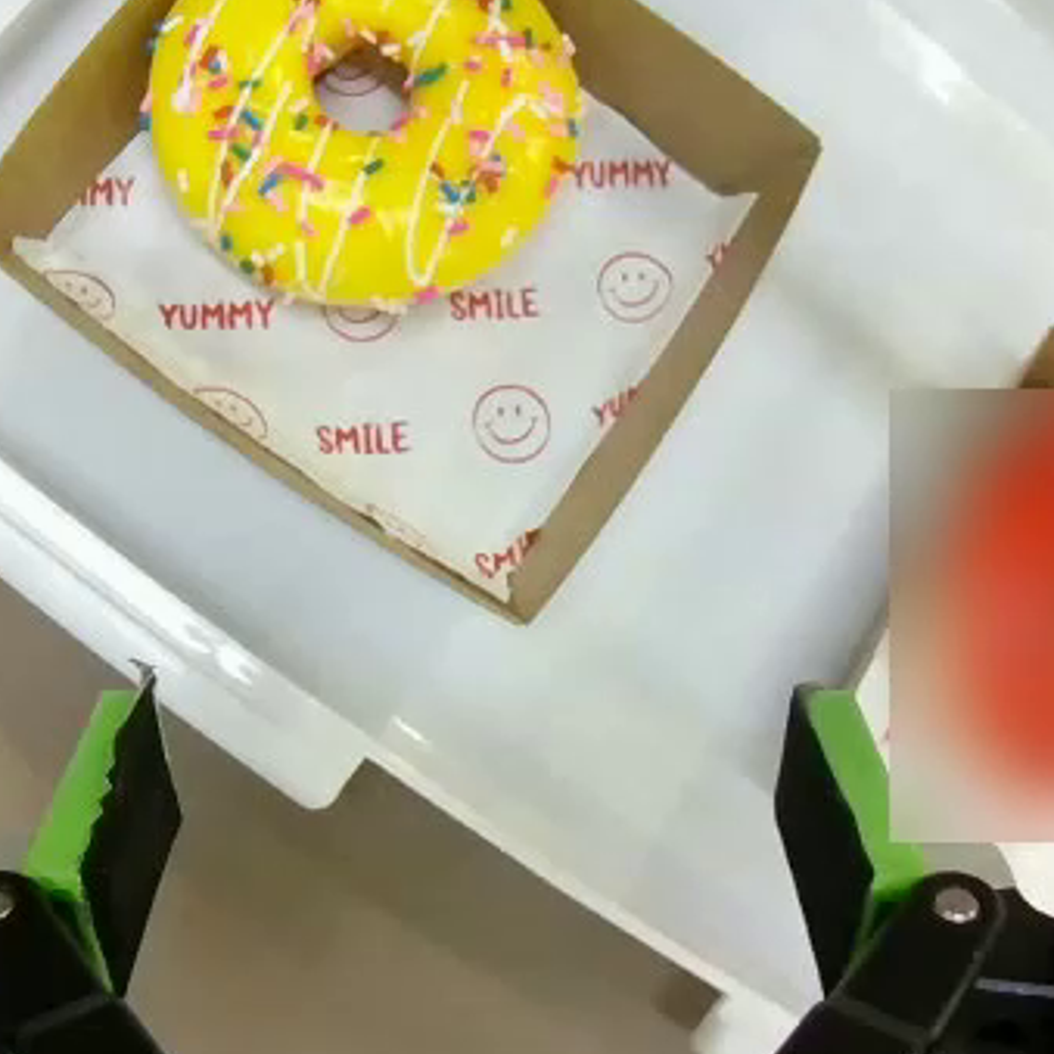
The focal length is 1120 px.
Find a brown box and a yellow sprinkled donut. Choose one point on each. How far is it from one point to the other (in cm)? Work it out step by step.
Brown box: pixel (654, 76), depth ≈ 25.1 cm
Yellow sprinkled donut: pixel (343, 216), depth ≈ 22.1 cm
Offset across the image ≈ 7.9 cm
Depth offset = 25.1 - 22.1 = 3.0 cm
Distance = √(offset across the image² + depth offset²) = √(7.9² + 3.0²) = 8.5 cm
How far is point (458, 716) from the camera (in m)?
0.24
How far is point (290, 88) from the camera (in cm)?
22.3
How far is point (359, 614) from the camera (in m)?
0.24
